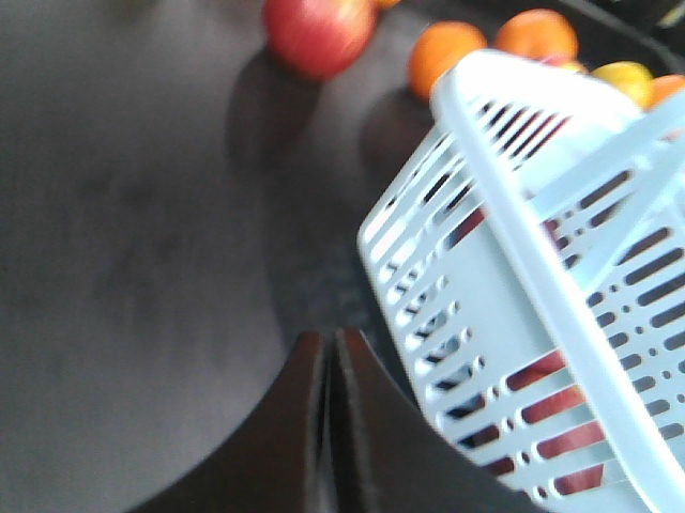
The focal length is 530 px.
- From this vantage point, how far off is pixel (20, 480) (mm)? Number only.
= 236
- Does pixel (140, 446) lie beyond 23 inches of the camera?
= No
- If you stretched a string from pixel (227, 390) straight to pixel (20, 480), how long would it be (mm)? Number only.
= 103
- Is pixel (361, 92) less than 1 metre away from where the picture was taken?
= Yes
